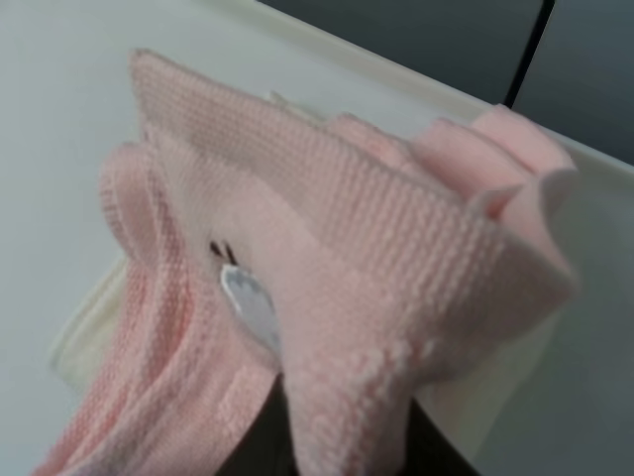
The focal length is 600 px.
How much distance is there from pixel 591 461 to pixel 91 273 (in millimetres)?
215

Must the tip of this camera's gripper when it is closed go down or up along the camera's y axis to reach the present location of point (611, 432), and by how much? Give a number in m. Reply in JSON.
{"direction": "down", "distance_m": 0.042}

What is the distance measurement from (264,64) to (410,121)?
2.92 inches

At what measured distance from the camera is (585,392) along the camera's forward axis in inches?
9.15

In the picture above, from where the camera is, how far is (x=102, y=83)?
0.939 feet

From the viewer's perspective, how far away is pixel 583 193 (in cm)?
25.3

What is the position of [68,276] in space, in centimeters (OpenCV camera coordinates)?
(-10.9, 1.5, 26.5)

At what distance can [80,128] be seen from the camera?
281 mm

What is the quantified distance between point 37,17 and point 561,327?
28.1cm

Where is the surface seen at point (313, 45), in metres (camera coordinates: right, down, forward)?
(-0.003, -0.092, 0.285)

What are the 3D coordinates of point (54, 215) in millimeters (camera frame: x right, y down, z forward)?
(-118, -11, 272)

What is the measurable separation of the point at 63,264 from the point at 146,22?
12.2cm

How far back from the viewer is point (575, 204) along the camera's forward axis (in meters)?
0.253

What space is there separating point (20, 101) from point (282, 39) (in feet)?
0.415

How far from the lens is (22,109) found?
28.5 cm

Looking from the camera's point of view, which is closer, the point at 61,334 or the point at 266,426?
the point at 266,426

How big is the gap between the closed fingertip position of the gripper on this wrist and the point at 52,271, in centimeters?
18.9

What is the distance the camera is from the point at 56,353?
0.842 feet

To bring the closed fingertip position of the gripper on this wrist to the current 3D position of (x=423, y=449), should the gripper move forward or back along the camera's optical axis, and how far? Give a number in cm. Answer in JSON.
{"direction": "back", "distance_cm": 3.2}

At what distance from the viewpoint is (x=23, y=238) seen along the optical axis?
0.269m

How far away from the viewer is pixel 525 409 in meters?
0.235

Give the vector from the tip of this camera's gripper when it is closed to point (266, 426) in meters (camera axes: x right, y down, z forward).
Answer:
(-0.010, -0.001, -0.027)

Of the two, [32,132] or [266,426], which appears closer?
[266,426]

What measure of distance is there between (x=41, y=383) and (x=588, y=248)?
0.232 m

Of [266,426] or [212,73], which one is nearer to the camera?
[266,426]
